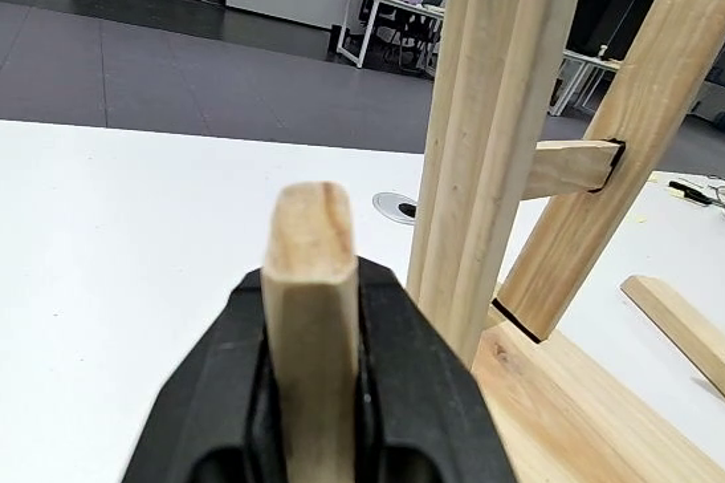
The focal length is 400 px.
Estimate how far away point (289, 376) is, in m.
0.064
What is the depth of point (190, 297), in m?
0.246
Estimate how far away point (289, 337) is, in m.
0.061
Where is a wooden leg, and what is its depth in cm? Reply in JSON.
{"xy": [510, 24], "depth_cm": 11.8}
